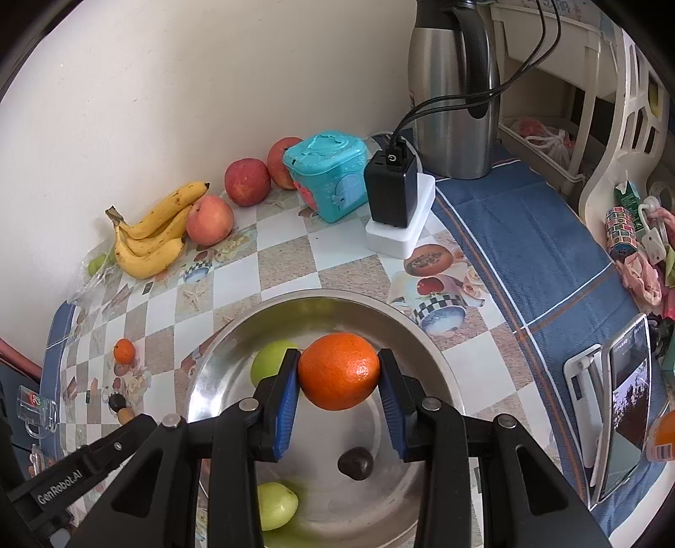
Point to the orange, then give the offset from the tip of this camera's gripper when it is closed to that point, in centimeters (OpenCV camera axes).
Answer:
(338, 371), offset (0.0, -0.5, -3.4)

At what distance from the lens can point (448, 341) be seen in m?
0.203

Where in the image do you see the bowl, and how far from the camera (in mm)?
(423, 340), 177 mm

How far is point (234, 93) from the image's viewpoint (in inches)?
11.49

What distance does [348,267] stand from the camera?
26.6cm

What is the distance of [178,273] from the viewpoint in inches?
12.93

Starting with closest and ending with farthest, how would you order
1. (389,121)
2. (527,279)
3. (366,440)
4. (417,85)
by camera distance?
1. (366,440)
2. (527,279)
3. (417,85)
4. (389,121)

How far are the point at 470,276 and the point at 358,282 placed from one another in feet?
0.365

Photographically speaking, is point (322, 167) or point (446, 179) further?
point (446, 179)

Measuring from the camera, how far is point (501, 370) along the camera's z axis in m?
0.176

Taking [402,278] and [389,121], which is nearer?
[402,278]

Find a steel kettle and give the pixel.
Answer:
[454, 101]

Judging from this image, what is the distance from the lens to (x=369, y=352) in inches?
4.05

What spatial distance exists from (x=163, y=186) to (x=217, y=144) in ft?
0.437

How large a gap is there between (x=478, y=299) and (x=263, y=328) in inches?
7.85

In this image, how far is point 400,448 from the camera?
0.066 metres

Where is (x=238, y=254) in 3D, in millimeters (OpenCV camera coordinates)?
(-126, -46, 314)

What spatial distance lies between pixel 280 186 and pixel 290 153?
103mm

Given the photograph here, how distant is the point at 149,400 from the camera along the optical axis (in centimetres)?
23.5

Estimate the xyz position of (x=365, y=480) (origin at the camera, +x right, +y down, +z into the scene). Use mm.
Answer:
(22, 147, 160)
